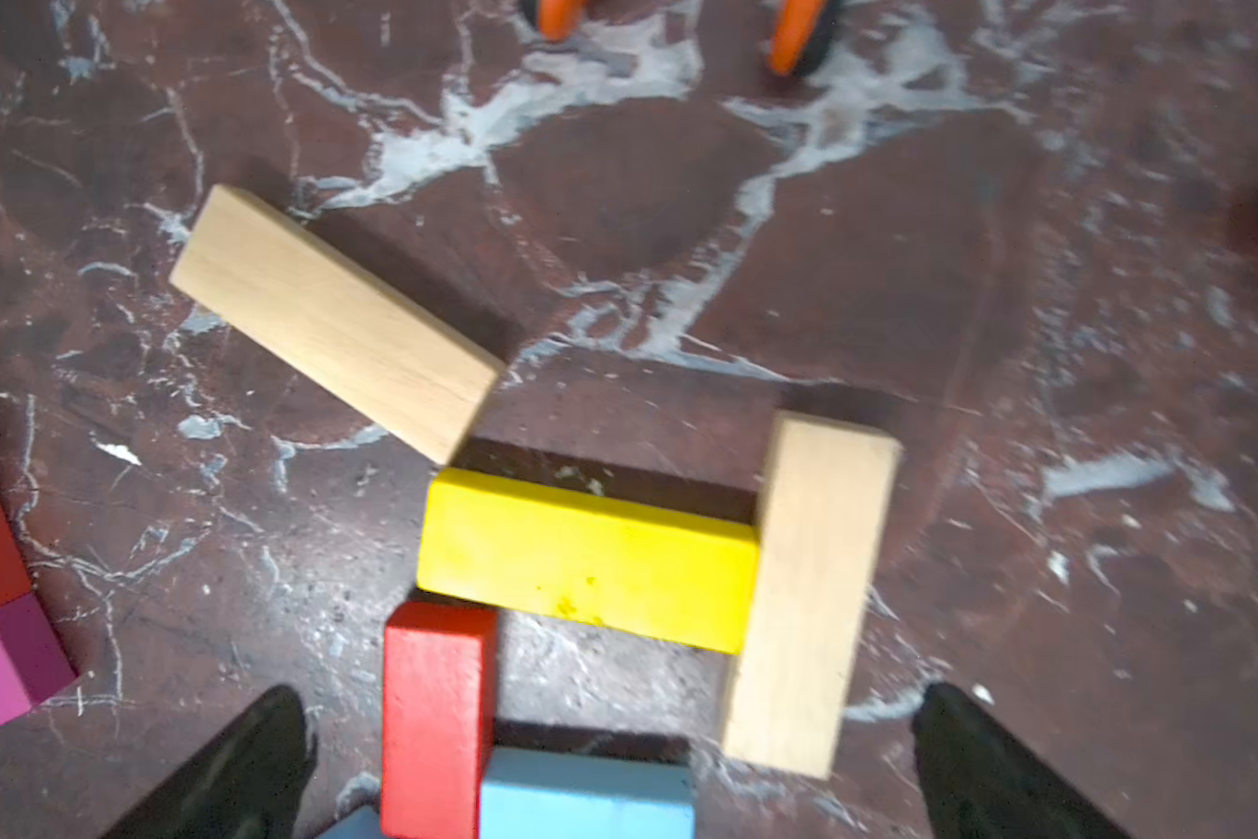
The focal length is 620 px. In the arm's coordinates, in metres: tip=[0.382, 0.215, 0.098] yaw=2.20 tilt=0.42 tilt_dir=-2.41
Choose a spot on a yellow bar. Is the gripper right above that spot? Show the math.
Yellow bar: at (521, 545)
Going straight down, the gripper lands at: (624, 548)
Gap right in the image ≈ -0.028 m
Gap up in the image ≈ -0.001 m
Image right, in the arm's axes = (cos(yaw), sin(yaw)) = (cos(2.20), sin(2.20)) = (-0.589, 0.808)
Image up, in the arm's axes = (-sin(yaw), cos(yaw)) = (-0.808, -0.589)
Move = gap right * image right + gap up * image up = -0.028 * (-0.589, 0.808) + (-0.001) * (-0.808, -0.589) = (0.017, -0.022) m
New position = tip + move = (0.382, 0.215) + (0.017, -0.022) = (0.399, 0.193) m
Length of the move = sqrt(0.017^2 + (-0.022)^2) = 0.028 m
Lined up (within 0.02 m)? 0.028 >= 0.02, so no
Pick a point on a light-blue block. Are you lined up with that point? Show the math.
Light-blue block: at (588, 824)
Going straight down, the gripper lands at: (624, 548)
Gap right in the image ≈ -0.010 m
Gap up in the image ≈ -0.076 m
Image right, in the arm's axes = (cos(yaw), sin(yaw)) = (cos(2.20), sin(2.20)) = (-0.589, 0.808)
Image up, in the arm's axes = (-sin(yaw), cos(yaw)) = (-0.808, -0.589)
Move = gap right * image right + gap up * image up = -0.010 * (-0.589, 0.808) + (-0.076) * (-0.808, -0.589) = (0.067, 0.037) m
New position = tip + move = (0.382, 0.215) + (0.067, 0.037) = (0.449, 0.252) m
Length of the move = sqrt(0.067^2 + 0.037^2) = 0.077 m
Lined up (within 0.02 m)? 0.077 >= 0.02, so no
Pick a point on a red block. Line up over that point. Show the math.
Red block: at (441, 640)
Going straight down, the gripper lands at: (624, 548)
Gap right in the image ≈ -0.051 m
Gap up in the image ≈ -0.027 m
Image right, in the arm's axes = (cos(yaw), sin(yaw)) = (cos(2.20), sin(2.20)) = (-0.589, 0.808)
Image up, in the arm's axes = (-sin(yaw), cos(yaw)) = (-0.808, -0.589)
Move = gap right * image right + gap up * image up = -0.051 * (-0.589, 0.808) + (-0.027) * (-0.808, -0.589) = (0.052, -0.025) m
New position = tip + move = (0.382, 0.215) + (0.052, -0.025) = (0.434, 0.190) m
Length of the move = sqrt(0.052^2 + (-0.025)^2) = 0.058 m
Already lined up (within 0.02 m)? 0.058 >= 0.02, so no
